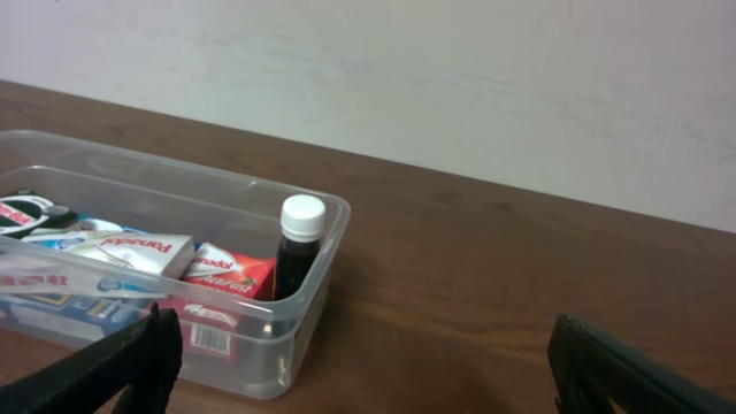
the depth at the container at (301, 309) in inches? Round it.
8 inches.

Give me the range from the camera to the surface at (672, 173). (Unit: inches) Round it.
21 inches.

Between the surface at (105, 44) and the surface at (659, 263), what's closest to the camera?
The surface at (659, 263).

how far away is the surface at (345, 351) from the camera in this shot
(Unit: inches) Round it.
12 inches.

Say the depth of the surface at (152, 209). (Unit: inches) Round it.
14 inches.

